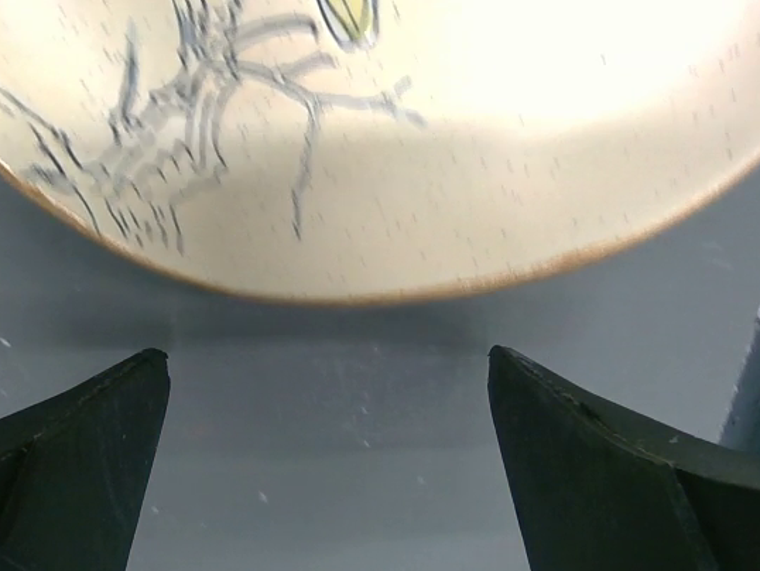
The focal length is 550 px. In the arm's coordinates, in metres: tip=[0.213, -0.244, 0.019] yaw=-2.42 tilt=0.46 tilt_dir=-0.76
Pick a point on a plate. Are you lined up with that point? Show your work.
Plate: pixel (307, 127)
Where the gripper would land: (327, 348)
Error right in the image ≈ -0.003 m
Error up in the image ≈ 0.062 m
Image right, in the arm's axes = (cos(yaw), sin(yaw)) = (cos(-2.42), sin(-2.42)) = (-0.751, -0.661)
Image up, in the arm's axes = (-sin(yaw), cos(yaw)) = (0.661, -0.751)
Move = error right × image right + error up × image up = -0.003 × (-0.751, -0.661) + 0.062 × (0.661, -0.751) = (0.043, -0.045) m
New position = tip + move = (0.213, -0.244) + (0.043, -0.045) = (0.256, -0.289) m
Length of the move = √(0.043² + (-0.045)²) = 0.062 m
Lined up (within 0.02 m)? 0.062 ≥ 0.02, so no
